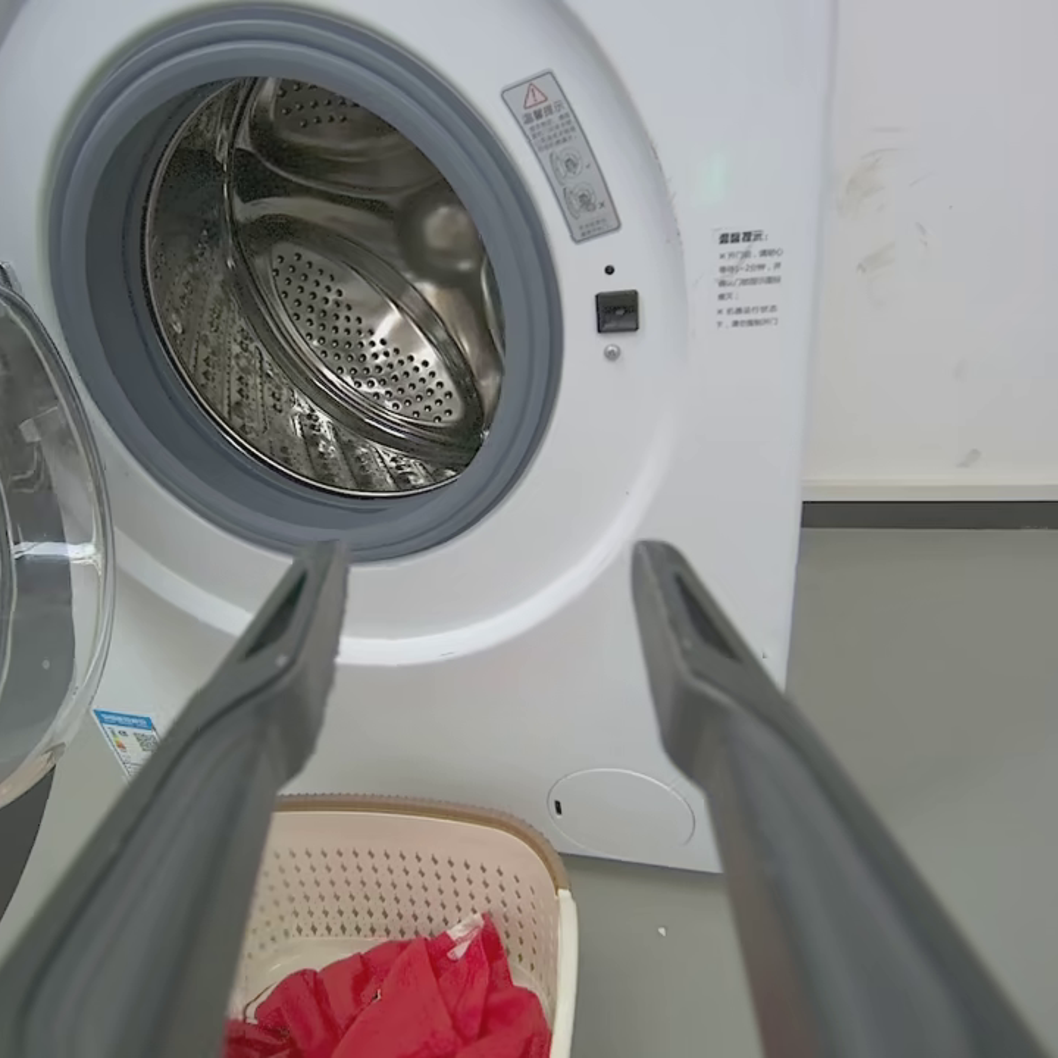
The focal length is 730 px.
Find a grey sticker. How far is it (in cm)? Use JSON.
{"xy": [535, 97], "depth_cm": 35.2}
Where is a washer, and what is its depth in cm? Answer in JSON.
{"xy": [404, 237], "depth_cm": 78.6}
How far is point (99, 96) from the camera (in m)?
0.41
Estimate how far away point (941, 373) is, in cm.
89.3
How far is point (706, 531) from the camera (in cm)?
42.7
